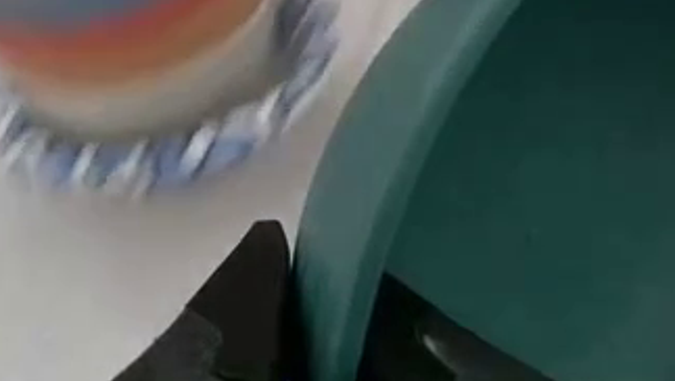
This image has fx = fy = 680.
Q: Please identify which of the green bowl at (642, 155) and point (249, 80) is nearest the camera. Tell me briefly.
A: The green bowl at (642, 155), it seems.
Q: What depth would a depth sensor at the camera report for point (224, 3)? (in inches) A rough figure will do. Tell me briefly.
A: Maybe 11 inches.
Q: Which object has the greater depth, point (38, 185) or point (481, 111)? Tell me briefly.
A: Point (38, 185) sits farther back.
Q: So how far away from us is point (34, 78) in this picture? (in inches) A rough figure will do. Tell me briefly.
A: Looks like 12 inches.
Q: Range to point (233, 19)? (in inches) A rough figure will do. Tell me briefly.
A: Close to 12 inches.
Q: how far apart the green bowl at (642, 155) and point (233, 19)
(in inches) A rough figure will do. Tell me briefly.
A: Straight line: 8 inches.
